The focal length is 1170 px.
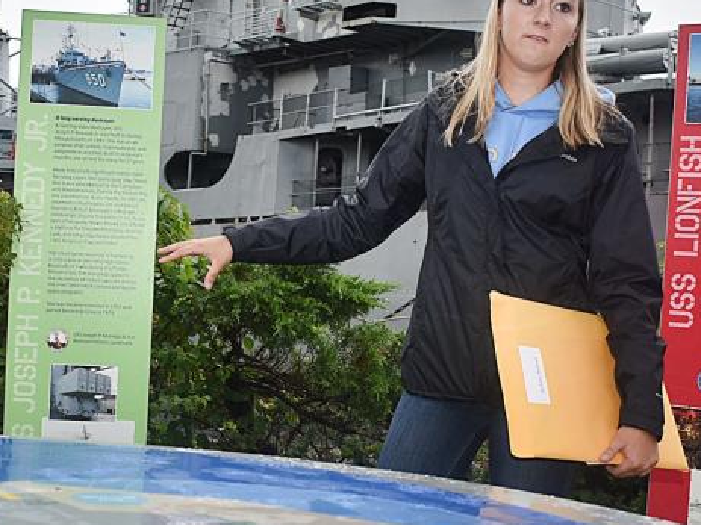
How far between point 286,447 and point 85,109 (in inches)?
81.7

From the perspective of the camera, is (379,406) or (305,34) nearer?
(379,406)

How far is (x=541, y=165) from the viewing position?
7.85 feet

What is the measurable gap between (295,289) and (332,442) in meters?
0.78

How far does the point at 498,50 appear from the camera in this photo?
8.34ft

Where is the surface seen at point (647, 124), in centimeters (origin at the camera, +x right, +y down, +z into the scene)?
(374, -174, 1539)

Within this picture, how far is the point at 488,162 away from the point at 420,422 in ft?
1.82

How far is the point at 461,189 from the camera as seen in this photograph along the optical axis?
244 centimetres

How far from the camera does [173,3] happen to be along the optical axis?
21402 mm

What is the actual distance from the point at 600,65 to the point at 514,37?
41.9 ft

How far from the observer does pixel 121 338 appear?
3990 mm

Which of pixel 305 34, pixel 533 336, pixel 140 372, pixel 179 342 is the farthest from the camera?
pixel 305 34

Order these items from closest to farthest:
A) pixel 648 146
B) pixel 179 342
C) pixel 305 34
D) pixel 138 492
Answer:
pixel 138 492, pixel 179 342, pixel 648 146, pixel 305 34

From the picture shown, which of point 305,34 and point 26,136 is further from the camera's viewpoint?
point 305,34

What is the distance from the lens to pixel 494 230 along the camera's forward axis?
240 cm

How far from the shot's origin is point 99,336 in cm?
398

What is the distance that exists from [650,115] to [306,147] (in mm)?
5592

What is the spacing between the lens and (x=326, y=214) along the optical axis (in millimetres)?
2620

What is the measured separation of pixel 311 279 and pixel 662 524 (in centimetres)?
353

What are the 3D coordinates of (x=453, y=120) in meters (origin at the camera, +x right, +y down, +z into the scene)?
(0.21, -0.30, 2.48)

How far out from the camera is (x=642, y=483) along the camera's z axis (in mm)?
5145

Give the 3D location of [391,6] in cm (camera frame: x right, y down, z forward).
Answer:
(60, -390, 1820)
